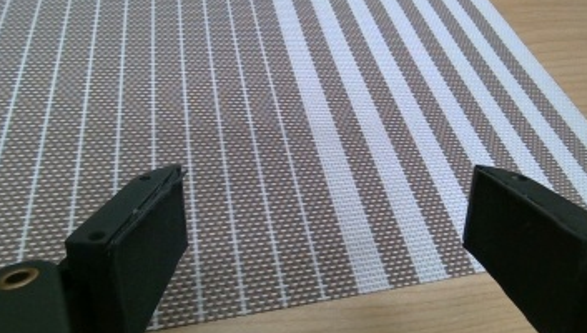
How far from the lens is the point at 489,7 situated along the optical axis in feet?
0.774

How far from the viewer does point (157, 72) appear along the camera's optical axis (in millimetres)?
159

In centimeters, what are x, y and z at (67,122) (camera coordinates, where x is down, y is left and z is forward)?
(-1.7, 8.7, 13.9)

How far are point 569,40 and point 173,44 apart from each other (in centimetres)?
24.4

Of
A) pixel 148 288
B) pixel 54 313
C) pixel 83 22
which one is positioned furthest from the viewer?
pixel 83 22

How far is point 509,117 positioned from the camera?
17.8 centimetres

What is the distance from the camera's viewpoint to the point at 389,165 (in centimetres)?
15.0

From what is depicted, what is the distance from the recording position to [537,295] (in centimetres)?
7.2

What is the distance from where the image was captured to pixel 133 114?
0.477 feet

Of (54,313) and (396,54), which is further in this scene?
(396,54)

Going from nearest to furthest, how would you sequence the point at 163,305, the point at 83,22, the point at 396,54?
the point at 163,305 → the point at 83,22 → the point at 396,54

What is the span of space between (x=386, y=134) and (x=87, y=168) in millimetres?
120

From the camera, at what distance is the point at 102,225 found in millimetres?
67

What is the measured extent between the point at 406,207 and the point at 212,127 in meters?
0.084

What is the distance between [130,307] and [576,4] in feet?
1.111

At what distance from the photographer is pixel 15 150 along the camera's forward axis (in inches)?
5.07

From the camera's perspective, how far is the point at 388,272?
125 millimetres

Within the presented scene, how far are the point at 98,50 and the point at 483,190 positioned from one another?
0.534 feet

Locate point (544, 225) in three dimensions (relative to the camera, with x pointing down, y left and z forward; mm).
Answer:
(12, -49, 70)

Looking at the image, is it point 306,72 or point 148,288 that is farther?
point 306,72

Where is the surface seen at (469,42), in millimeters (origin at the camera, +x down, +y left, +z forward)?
(-72, -103, 209)

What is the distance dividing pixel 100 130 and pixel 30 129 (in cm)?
2.4

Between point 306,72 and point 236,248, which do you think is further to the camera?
point 306,72
